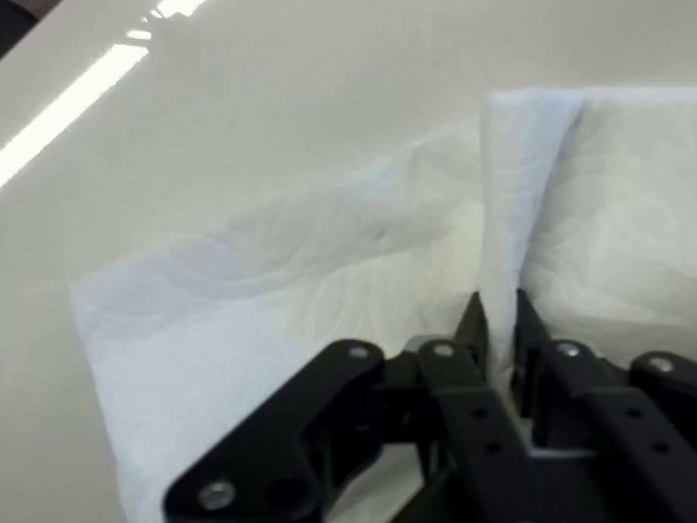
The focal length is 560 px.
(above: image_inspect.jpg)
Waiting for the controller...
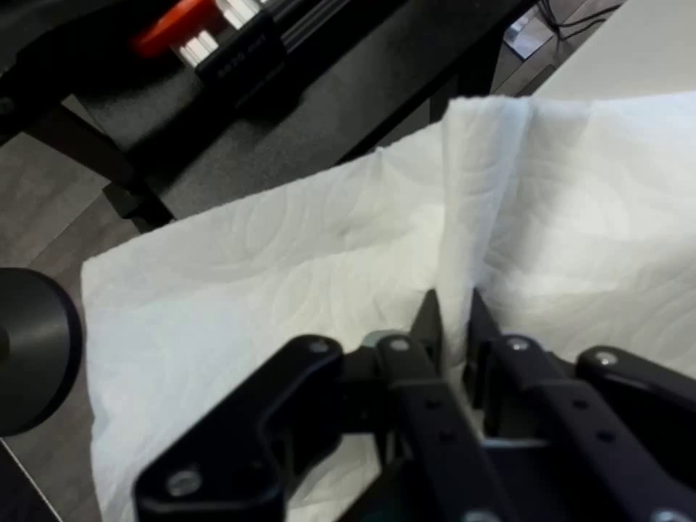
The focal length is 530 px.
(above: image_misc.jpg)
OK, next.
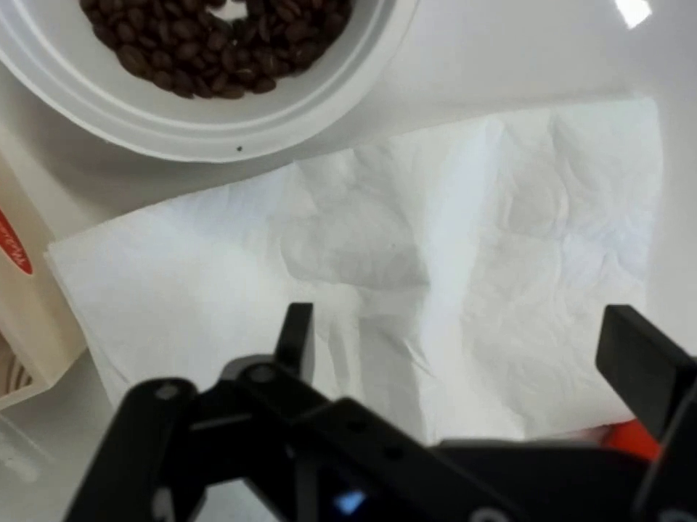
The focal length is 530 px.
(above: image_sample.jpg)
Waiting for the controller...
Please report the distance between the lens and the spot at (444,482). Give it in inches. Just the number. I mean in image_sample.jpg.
2.9

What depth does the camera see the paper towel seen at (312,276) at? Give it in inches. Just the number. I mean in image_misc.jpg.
6.9

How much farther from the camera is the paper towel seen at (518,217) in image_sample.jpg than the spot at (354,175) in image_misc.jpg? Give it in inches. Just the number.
3.4

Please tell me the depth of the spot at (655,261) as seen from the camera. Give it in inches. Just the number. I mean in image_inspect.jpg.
6.1

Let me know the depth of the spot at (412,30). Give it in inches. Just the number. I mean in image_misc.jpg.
9.3

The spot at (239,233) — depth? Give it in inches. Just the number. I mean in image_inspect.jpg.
7.0

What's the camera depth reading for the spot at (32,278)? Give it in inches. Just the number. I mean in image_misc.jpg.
44.4

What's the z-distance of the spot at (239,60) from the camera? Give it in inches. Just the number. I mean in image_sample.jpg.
8.9

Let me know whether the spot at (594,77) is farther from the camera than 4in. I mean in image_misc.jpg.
Yep.

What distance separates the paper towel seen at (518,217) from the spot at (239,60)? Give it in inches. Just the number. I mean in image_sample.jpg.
5.8

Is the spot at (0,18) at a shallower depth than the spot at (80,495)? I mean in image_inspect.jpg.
Nope.

